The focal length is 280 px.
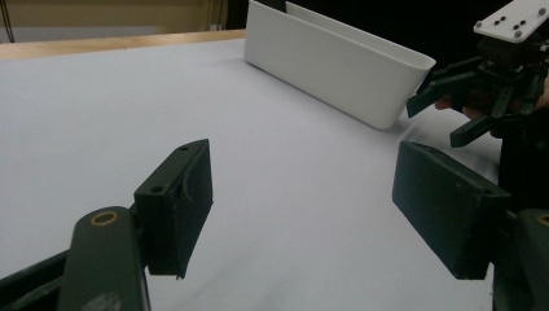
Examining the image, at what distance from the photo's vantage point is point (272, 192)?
24.3cm

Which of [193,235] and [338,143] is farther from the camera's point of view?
[338,143]

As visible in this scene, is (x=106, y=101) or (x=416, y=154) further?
(x=106, y=101)

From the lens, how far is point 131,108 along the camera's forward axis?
0.29m

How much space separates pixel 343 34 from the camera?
43.9 centimetres

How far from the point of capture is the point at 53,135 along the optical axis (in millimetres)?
235

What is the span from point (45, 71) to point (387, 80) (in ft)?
1.30

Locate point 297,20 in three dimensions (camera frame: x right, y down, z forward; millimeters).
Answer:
(31, -185, 383)

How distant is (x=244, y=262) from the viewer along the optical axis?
185 millimetres

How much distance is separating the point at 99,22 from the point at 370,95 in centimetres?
148.7

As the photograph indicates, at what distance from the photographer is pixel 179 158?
0.286 feet

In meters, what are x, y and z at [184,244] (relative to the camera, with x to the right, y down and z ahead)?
(-0.025, 0.025, 0.079)

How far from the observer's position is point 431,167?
0.08m

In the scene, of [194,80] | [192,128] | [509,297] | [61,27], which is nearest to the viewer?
[509,297]

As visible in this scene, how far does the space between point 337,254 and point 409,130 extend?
27.5 cm

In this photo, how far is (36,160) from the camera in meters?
0.21

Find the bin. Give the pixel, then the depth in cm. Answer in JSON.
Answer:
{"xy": [336, 61], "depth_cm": 37.6}

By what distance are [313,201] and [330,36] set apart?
0.23m
